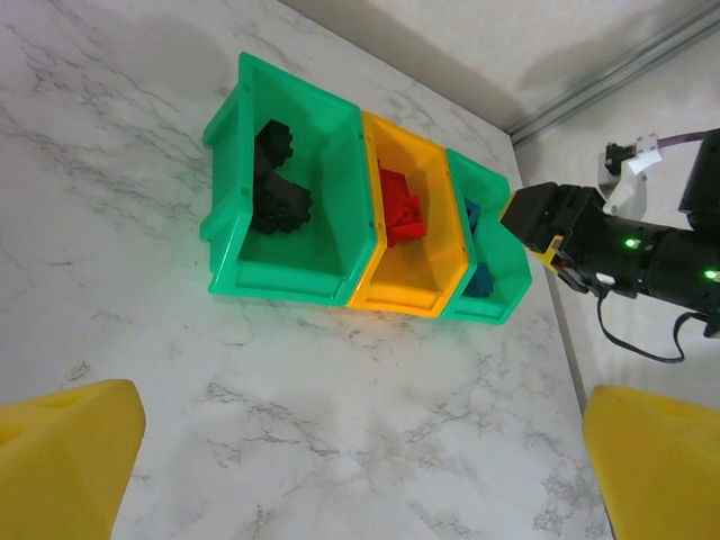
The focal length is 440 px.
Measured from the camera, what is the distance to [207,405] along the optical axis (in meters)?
0.31

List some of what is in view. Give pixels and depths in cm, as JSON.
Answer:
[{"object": "green bin", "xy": [281, 279], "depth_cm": 33.8}, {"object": "orange-yellow bin", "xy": [399, 296], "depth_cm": 41.4}]

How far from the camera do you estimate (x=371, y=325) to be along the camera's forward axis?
0.44m

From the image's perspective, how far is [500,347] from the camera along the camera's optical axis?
565 mm

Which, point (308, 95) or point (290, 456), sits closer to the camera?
point (290, 456)

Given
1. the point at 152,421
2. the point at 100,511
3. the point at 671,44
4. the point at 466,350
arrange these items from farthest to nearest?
the point at 671,44 > the point at 466,350 > the point at 152,421 > the point at 100,511

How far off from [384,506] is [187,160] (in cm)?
33.8

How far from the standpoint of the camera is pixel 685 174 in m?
0.62

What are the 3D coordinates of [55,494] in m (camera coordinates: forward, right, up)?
(0.068, -0.047, -0.035)

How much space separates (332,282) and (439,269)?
0.456 feet

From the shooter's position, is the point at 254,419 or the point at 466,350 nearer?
the point at 254,419

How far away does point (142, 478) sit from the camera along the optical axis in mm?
271

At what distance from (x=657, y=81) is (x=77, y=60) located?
0.77m

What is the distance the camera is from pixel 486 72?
0.70 m

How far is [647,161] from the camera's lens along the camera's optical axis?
1.248 ft

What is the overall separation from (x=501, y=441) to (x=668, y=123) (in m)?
0.53

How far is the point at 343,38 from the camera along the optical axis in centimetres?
57.1

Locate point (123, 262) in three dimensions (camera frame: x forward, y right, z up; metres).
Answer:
(0.307, -0.165, 0.004)
